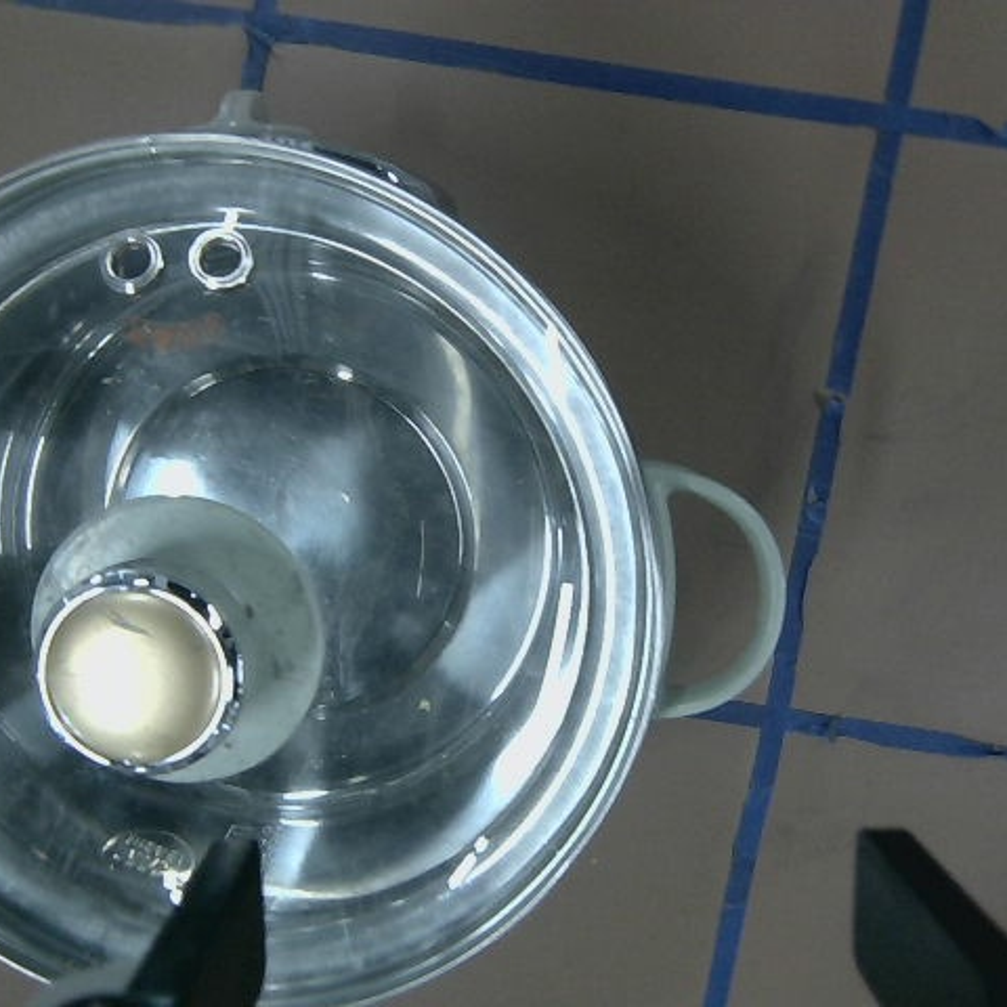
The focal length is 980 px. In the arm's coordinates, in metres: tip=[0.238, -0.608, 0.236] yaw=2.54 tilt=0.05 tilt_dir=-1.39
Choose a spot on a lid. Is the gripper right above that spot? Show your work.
Lid: at (236, 324)
Where the gripper would land: (534, 624)
Gap right in the picture ≈ -0.097 m
Gap up in the picture ≈ 0.107 m
Picture right, in the arm's axes = (cos(yaw), sin(yaw)) = (cos(2.54), sin(2.54)) = (-0.824, 0.566)
Picture up, in the arm's axes = (-sin(yaw), cos(yaw)) = (-0.566, -0.824)
Move = gap right × picture right + gap up × picture up = -0.097 × (-0.824, 0.566) + 0.107 × (-0.566, -0.824) = (0.019, -0.143) m
New position = tip + move = (0.238, -0.608) + (0.019, -0.143) = (0.257, -0.751) m
Distance to move = √(0.019² + (-0.143)²) = 0.144 m
Lined up (within 0.02 m)? 0.144 ≥ 0.02, so no
